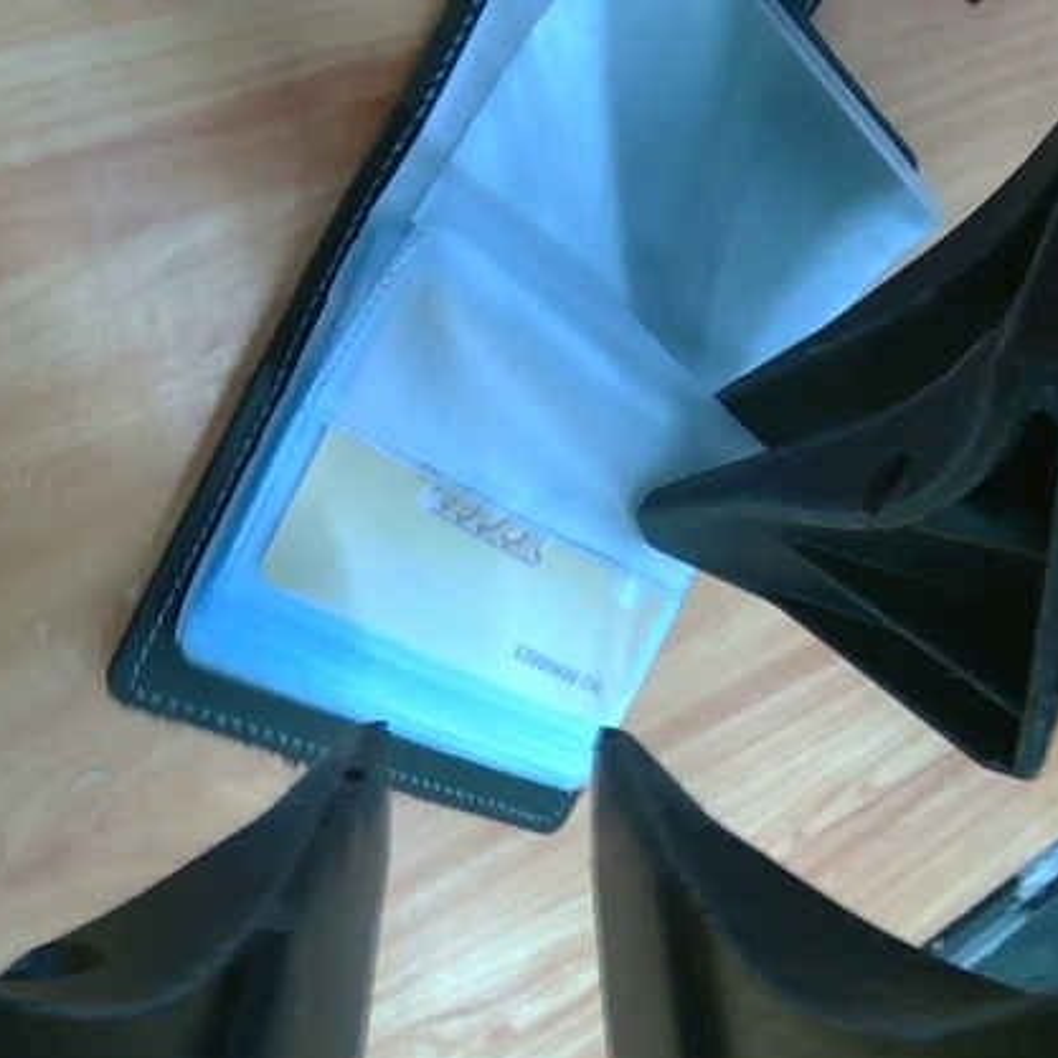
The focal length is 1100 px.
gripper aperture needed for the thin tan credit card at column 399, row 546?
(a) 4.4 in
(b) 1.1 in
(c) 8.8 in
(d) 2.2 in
b

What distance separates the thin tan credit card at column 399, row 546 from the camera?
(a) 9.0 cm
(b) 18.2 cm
b

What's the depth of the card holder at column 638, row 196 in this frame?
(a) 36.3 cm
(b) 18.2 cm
b

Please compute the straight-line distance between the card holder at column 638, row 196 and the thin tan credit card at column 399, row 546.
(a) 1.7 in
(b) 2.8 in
b

